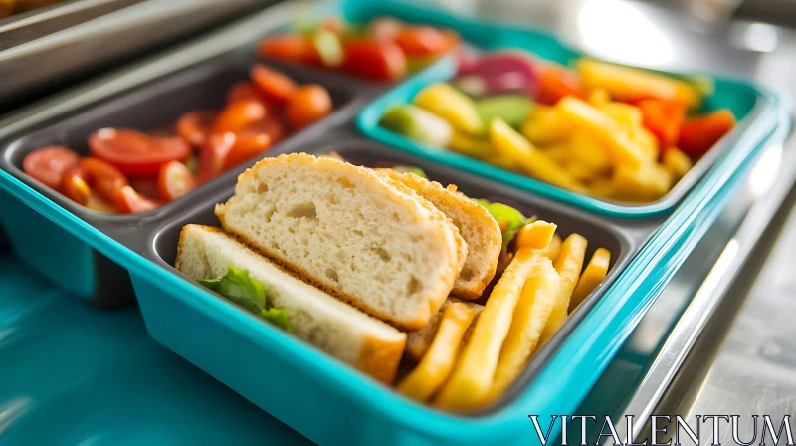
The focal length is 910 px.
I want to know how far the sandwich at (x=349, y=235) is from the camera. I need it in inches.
That's 12.0 inches.

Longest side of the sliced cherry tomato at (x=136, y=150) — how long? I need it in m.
I make the sliced cherry tomato at (x=136, y=150) about 0.044 meters.

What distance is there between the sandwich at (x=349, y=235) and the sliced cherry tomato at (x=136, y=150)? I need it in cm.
It comes to 14.3 centimeters.

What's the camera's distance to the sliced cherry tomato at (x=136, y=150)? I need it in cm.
The camera is 40.1 centimeters from the sliced cherry tomato at (x=136, y=150).

